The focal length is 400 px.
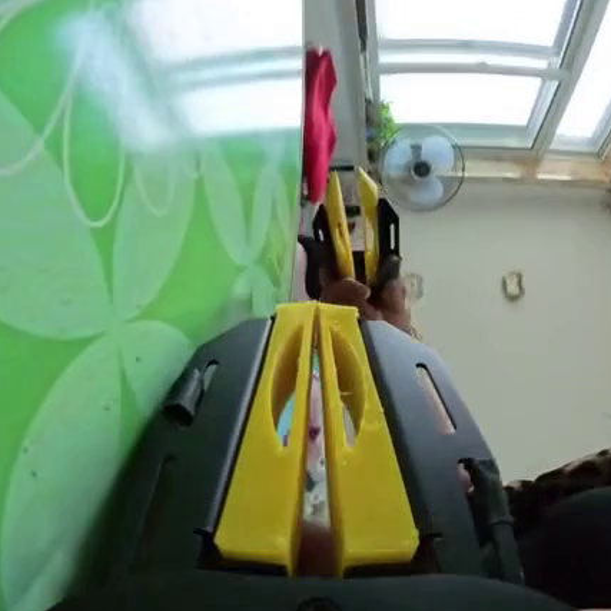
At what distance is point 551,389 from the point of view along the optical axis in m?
2.681

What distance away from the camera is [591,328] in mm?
2761

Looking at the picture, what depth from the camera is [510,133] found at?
302.3cm

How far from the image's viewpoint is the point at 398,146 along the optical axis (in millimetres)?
2569

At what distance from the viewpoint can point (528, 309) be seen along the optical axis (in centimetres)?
292.2

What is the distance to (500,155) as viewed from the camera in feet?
10.201

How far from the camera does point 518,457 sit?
8.463 ft

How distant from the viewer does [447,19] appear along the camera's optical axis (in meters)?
2.173

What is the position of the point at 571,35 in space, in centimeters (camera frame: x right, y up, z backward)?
(177.1, 180.3, -196.3)

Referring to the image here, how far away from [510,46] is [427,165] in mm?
1116

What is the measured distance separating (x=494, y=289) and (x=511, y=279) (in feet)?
0.580

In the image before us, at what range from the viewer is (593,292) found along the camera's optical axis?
284.5cm

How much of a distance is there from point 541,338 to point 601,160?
5.711 feet

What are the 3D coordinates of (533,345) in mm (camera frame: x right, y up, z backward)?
(1766, -306, -2823)

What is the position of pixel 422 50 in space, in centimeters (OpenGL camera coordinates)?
(82.3, 178.2, -242.3)
